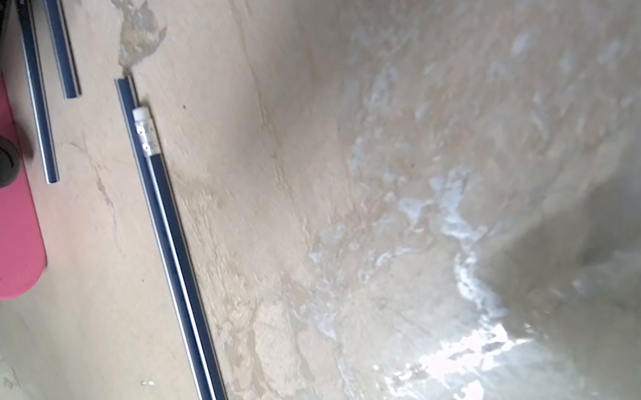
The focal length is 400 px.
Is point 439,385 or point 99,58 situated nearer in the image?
point 439,385

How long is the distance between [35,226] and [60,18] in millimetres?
140

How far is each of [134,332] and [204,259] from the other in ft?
0.305

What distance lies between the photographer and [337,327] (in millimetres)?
153

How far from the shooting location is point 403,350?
0.468 feet

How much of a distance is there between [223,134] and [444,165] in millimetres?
81

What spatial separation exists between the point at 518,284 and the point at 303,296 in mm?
72

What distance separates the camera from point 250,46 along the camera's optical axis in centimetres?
14.1

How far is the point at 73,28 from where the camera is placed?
0.601 feet

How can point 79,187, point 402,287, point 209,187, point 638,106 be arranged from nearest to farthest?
1. point 638,106
2. point 402,287
3. point 209,187
4. point 79,187

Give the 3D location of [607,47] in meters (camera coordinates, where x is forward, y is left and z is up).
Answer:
(0.102, -0.059, 0.029)

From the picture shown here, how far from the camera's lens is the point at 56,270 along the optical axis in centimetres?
26.0

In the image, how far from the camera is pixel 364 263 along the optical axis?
0.464ft

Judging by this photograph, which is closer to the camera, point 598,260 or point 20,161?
point 598,260

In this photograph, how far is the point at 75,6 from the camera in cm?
17.9

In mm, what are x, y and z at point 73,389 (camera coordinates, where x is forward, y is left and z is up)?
(304, 214, -154)

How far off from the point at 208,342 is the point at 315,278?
0.077 metres

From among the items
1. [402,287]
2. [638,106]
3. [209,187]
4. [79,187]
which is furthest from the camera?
[79,187]

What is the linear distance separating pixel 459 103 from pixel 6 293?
0.934ft

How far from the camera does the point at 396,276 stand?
137 millimetres

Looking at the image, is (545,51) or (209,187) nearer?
(545,51)

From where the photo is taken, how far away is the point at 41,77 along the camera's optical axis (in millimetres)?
206

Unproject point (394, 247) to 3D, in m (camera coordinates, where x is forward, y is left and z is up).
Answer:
(0.135, -0.022, -0.015)
